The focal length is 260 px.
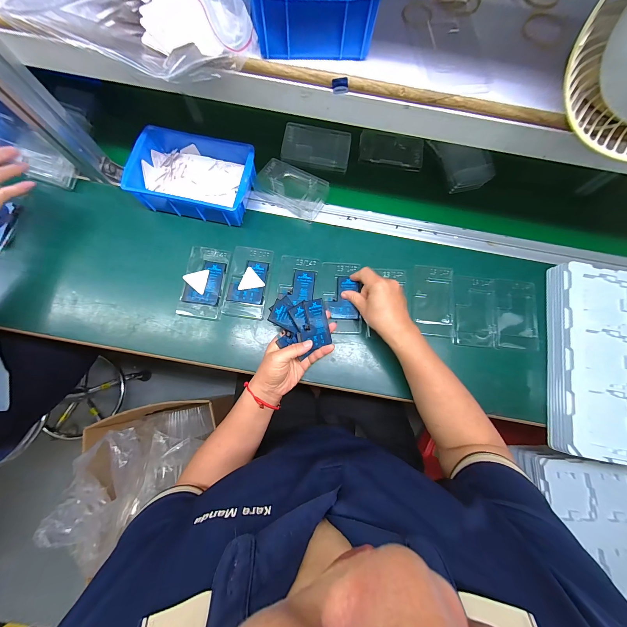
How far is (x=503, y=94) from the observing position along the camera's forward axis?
298mm

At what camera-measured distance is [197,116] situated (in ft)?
2.431

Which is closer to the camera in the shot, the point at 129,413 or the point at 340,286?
the point at 340,286

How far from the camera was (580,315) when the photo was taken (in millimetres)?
448

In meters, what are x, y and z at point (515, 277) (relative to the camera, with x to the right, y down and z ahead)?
(0.381, -0.067, 0.500)

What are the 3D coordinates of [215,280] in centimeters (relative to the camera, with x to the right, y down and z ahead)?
(-17.4, -5.9, 47.0)

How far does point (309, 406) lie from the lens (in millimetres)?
661

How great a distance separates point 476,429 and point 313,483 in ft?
0.780

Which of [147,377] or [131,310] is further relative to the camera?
[147,377]

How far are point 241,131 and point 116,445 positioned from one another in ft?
2.870

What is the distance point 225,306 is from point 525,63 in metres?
0.512

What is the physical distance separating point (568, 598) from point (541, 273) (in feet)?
1.660

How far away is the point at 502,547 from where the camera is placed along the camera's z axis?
0.212 meters

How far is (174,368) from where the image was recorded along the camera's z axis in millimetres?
1206

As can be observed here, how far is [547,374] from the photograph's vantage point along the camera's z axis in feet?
1.496

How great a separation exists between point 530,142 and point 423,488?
41.9 centimetres

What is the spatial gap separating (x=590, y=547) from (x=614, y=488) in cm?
13.4

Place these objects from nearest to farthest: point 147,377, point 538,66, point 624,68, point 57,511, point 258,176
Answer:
point 624,68 < point 538,66 < point 258,176 < point 57,511 < point 147,377

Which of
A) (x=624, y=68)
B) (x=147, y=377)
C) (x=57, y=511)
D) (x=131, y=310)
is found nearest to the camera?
(x=624, y=68)

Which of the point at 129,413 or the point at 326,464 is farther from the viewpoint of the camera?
the point at 129,413

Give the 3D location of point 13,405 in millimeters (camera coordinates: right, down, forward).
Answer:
(-637, 196, 562)

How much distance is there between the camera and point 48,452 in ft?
3.523

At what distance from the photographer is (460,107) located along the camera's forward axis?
1.001 feet
